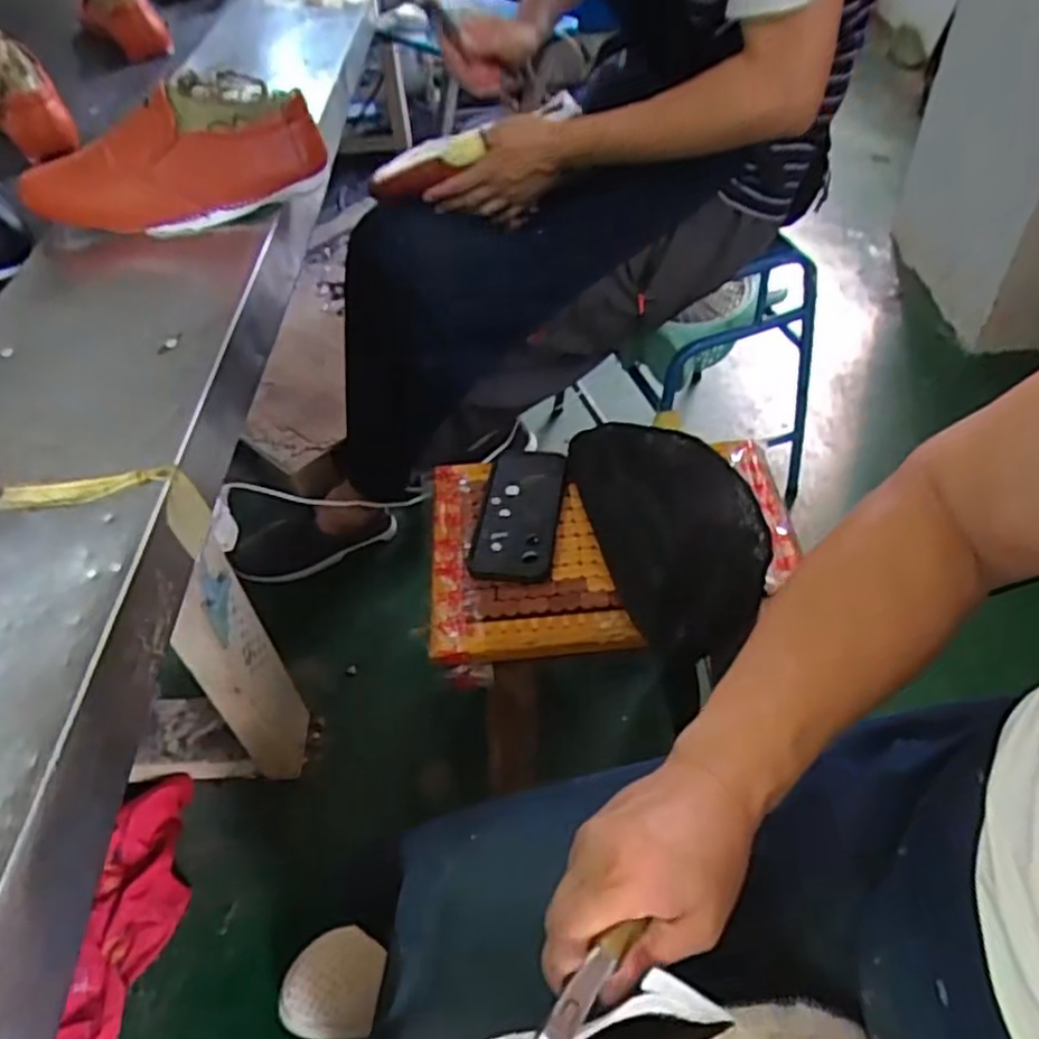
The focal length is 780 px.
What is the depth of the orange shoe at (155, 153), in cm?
73.9
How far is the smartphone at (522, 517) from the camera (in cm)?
78.7
